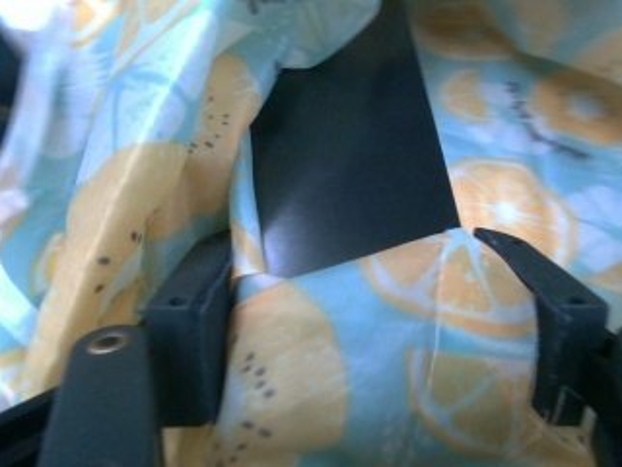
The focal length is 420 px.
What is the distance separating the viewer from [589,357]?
66 millimetres

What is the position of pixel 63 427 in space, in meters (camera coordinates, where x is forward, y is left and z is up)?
(0.051, 0.030, -0.023)

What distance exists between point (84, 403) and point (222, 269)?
0.034 meters

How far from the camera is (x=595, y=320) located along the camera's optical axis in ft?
0.218

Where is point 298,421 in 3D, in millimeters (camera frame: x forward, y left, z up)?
(67, 2, -30)

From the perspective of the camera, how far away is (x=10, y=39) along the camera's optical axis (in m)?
0.116

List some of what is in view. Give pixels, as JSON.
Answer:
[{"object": "bag", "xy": [348, 341]}]

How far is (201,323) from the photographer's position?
69mm

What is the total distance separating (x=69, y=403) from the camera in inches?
2.12

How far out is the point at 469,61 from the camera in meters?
0.172

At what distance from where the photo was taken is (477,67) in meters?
0.172

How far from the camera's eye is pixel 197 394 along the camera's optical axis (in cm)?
7.2
